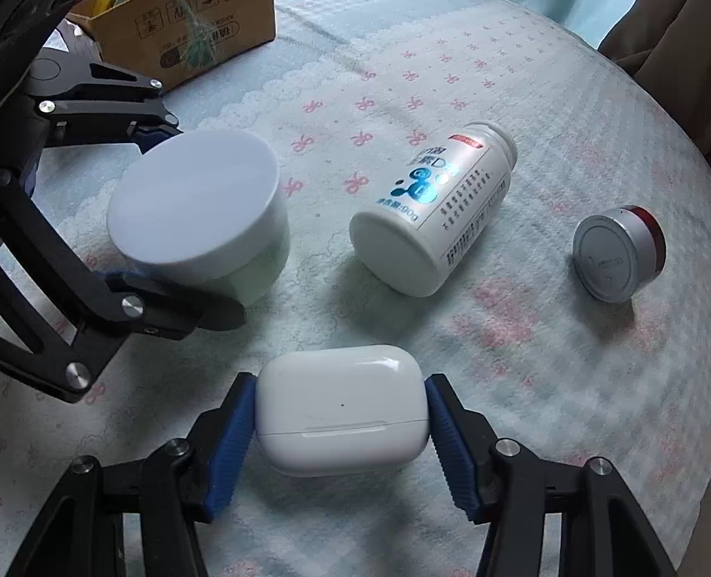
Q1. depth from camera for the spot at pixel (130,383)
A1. Depth: 5 inches.

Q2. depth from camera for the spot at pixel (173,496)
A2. Depth: 2 inches.

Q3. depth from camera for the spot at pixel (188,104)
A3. Depth: 8 inches.

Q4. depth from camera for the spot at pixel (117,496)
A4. Depth: 2 inches.

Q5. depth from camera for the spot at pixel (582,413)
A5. Depth: 5 inches.

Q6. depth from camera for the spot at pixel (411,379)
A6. Depth: 4 inches.

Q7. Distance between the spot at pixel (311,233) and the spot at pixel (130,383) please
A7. Estimated: 4 inches.

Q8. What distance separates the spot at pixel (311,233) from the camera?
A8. It's 6 inches away.

